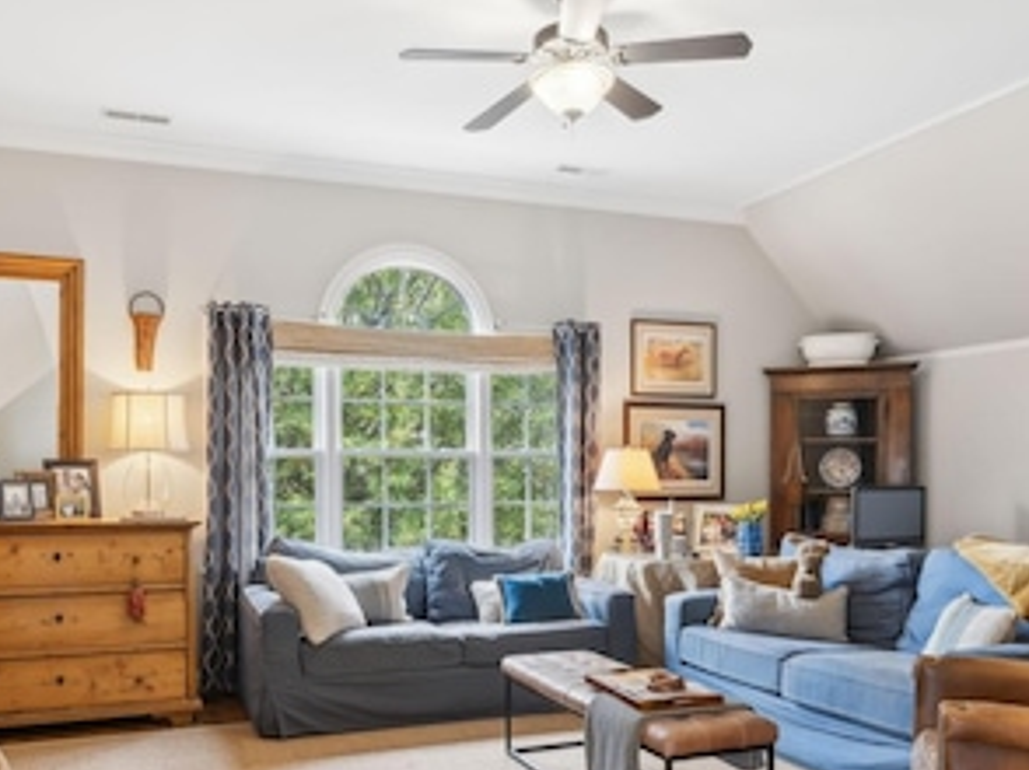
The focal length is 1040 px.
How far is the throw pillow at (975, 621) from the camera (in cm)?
394.9
